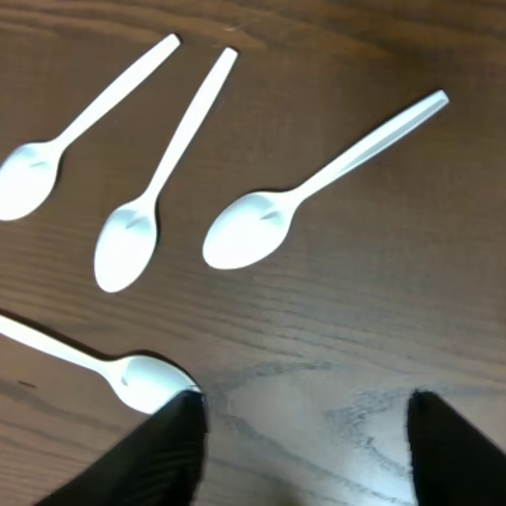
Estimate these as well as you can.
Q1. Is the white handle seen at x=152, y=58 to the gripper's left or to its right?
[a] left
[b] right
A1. a

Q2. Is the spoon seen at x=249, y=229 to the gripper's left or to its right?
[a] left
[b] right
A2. a

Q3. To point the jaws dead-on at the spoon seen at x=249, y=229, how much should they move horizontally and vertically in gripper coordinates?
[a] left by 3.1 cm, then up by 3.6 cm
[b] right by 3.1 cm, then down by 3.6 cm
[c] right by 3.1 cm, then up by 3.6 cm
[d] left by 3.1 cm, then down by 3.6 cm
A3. d

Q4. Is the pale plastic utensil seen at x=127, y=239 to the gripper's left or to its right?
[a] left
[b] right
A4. a

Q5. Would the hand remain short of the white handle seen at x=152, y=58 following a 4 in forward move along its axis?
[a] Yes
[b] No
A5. a

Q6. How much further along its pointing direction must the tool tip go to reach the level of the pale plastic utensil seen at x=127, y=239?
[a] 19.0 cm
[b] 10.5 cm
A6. a

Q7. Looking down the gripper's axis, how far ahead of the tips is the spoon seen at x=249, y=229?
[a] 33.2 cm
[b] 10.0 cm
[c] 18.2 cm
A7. c

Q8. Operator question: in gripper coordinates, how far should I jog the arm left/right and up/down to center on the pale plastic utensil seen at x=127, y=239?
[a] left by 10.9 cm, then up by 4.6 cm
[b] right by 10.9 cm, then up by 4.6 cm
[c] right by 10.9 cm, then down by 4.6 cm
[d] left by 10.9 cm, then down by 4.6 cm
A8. d

